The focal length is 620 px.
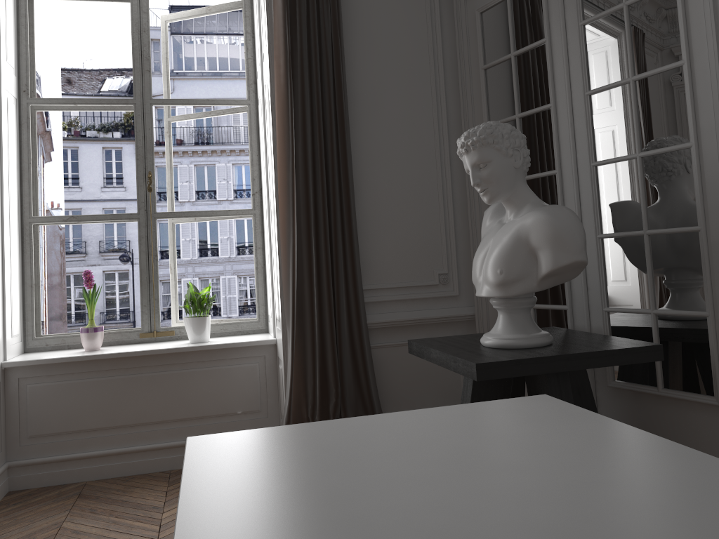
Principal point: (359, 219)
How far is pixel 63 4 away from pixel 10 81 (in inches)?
134

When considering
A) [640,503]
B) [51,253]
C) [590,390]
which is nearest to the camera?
[640,503]

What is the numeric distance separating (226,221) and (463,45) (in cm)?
397

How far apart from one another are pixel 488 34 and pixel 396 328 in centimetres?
174

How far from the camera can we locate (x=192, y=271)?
674cm

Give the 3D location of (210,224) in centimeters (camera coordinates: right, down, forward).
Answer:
(-163, 6, 682)

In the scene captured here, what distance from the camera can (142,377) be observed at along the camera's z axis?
354 centimetres

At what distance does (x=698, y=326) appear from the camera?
245cm

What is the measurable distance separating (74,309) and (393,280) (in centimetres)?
420

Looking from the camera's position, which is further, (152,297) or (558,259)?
(152,297)

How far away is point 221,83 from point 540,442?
6361mm

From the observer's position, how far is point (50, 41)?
21.2 feet

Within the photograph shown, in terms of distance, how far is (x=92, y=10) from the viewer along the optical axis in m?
6.67

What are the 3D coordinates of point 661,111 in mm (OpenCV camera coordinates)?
(1251, -447, 2568)

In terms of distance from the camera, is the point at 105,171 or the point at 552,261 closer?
the point at 552,261

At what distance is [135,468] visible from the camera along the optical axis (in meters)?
3.48

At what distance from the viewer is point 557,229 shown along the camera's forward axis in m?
2.28

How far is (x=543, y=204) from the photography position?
2451mm

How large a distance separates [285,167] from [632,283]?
1817mm

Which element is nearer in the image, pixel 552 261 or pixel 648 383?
pixel 552 261

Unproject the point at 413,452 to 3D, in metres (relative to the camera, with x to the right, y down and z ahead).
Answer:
(0.10, 0.45, 1.19)

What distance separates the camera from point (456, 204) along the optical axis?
3.71 m

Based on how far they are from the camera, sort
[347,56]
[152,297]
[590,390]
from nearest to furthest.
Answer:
1. [590,390]
2. [347,56]
3. [152,297]
